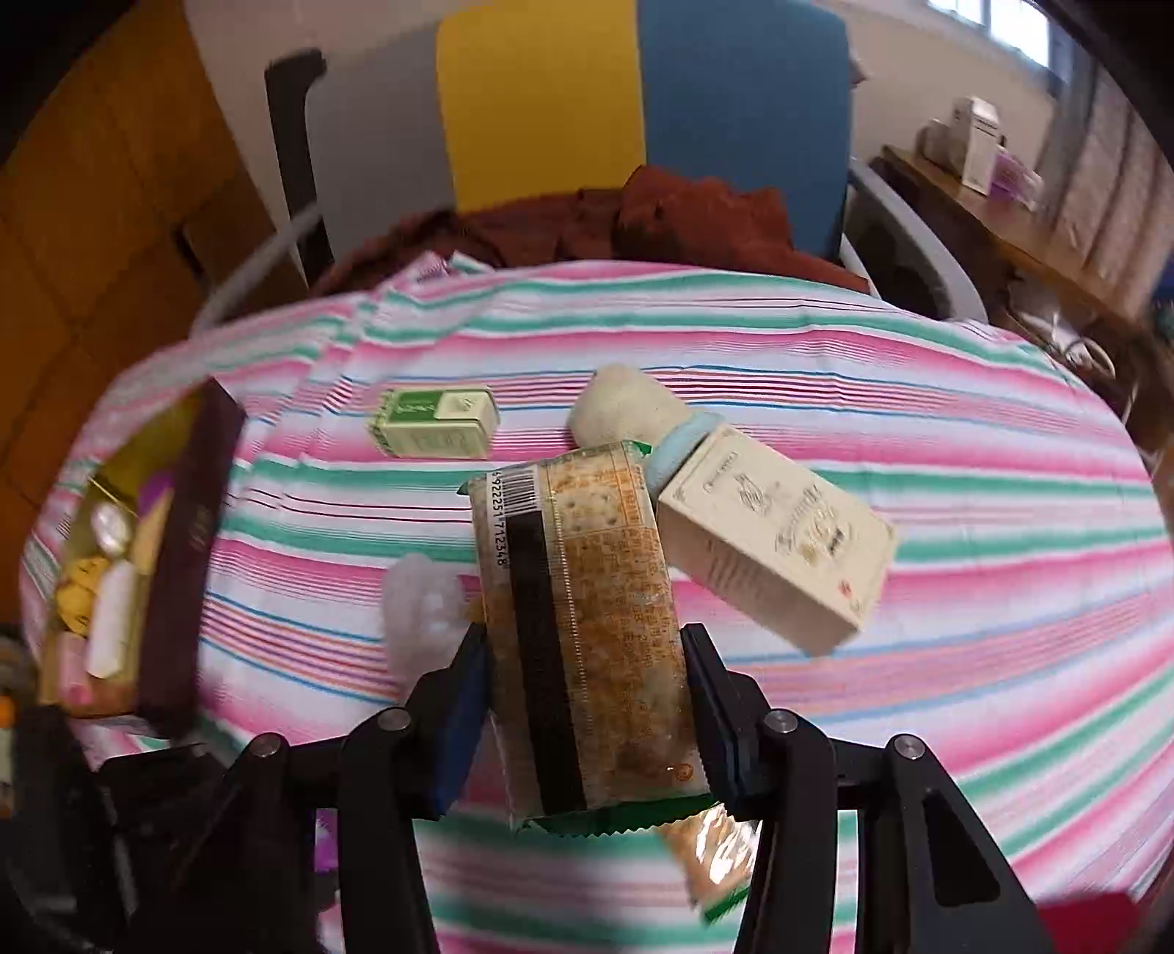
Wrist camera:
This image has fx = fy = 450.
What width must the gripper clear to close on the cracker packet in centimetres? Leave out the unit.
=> 4.6
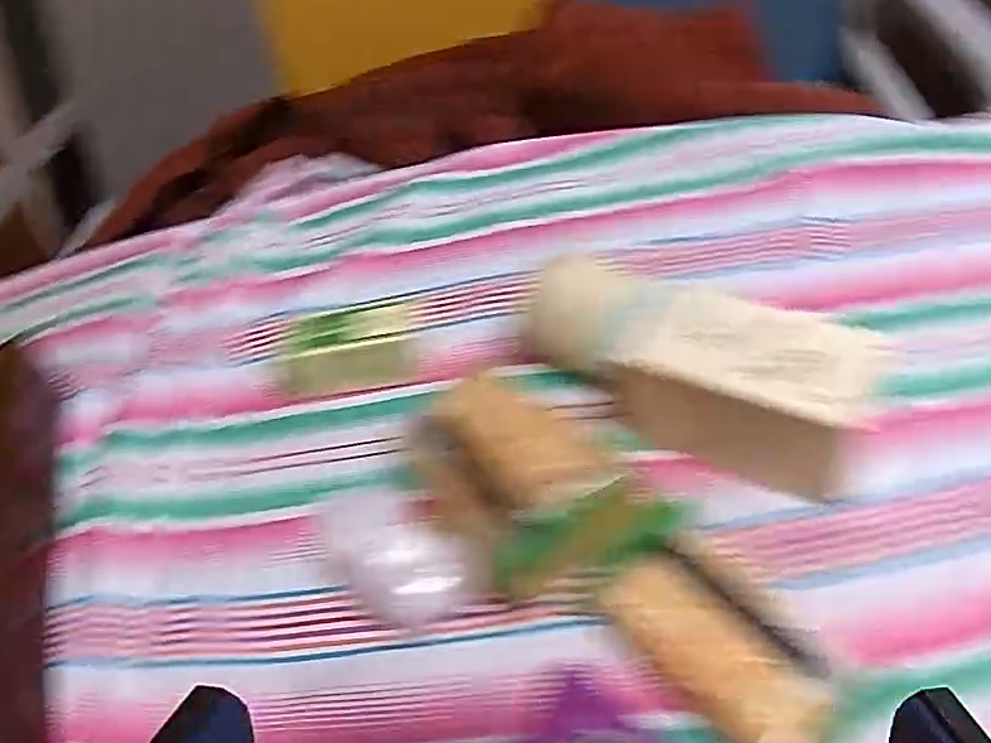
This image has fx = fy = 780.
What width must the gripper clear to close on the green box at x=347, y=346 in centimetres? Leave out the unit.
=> 4.0
